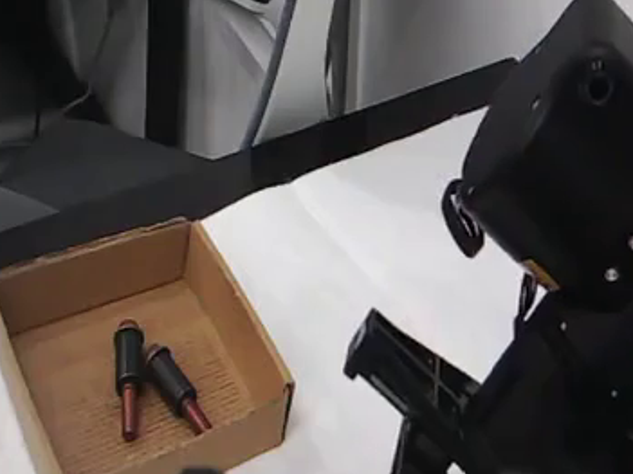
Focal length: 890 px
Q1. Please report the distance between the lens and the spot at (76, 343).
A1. Close to 50.4 centimeters.

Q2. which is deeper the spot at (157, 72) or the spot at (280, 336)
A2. The spot at (157, 72), I'd say.

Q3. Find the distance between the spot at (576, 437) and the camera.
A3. 27.6 centimeters, roughly.

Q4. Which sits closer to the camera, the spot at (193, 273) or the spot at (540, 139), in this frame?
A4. The spot at (540, 139).

